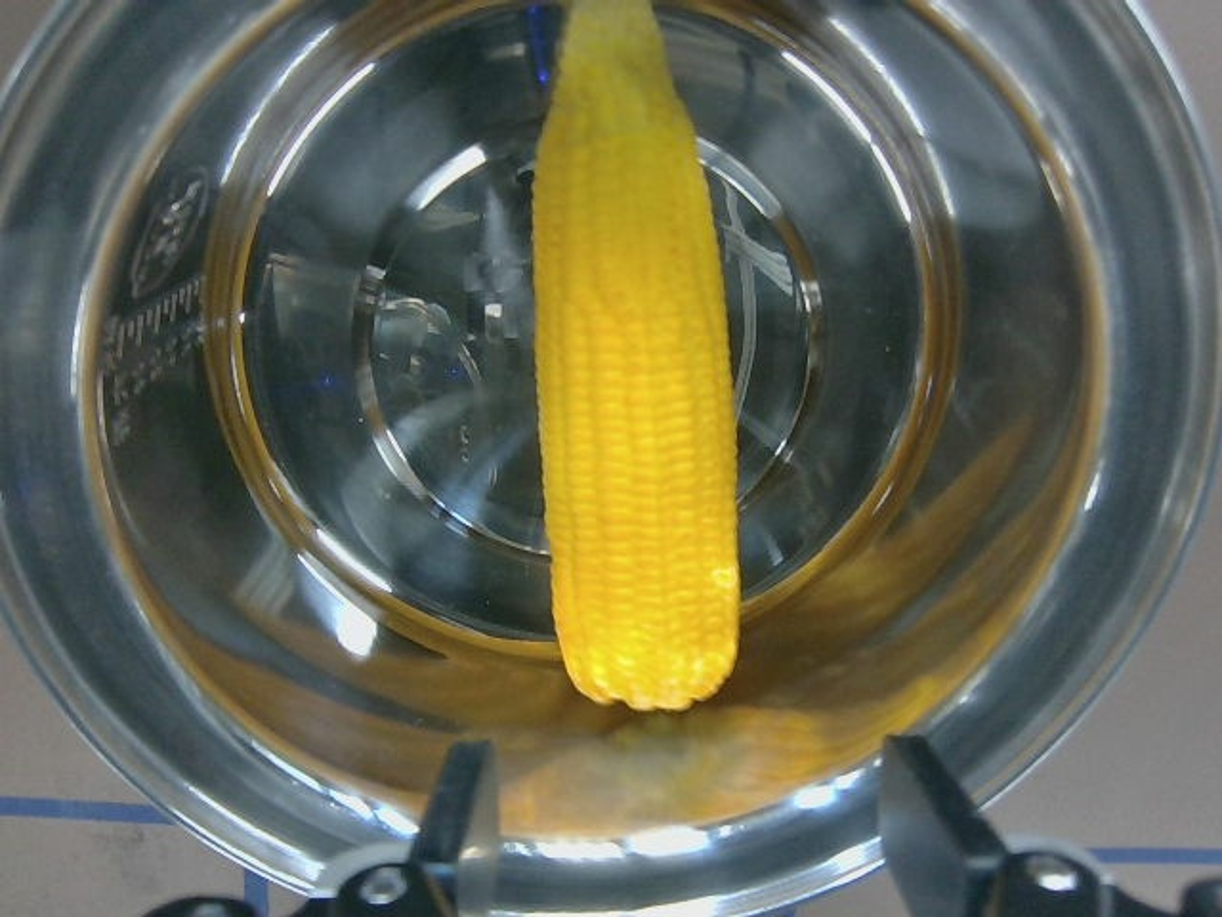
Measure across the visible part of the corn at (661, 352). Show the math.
Physical size ≈ 4.4 cm
Edge pixels: (538, 360), (728, 348)
Size in the image = √((728 − 538)² + (360 − 348)²) = 190 px
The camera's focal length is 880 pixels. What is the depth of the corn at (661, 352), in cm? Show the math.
Depth = focal length × physical size ÷ size in the image = 880 × 4.4 ÷ 190 = 20.4 cm
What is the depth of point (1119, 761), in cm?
38.6
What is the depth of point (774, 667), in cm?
25.9
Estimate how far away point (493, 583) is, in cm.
27.7
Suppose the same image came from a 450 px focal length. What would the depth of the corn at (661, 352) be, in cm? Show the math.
Depth = focal length × physical size ÷ size in the image = 450 × 4.4 ÷ 190 = 10.4 cm
